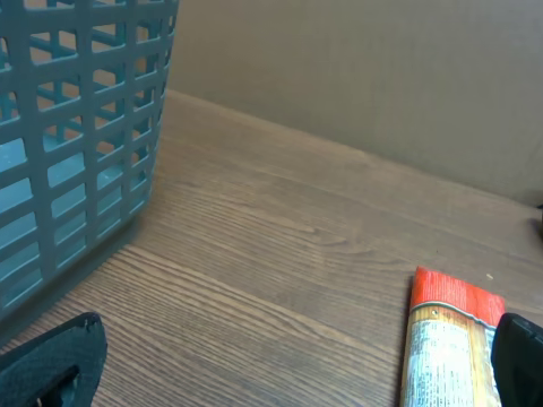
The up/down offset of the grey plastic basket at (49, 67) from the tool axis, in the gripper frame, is 6 cm up.
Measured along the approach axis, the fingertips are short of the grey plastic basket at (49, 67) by 11 cm.
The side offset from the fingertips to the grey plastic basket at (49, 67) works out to 11 cm to the left.
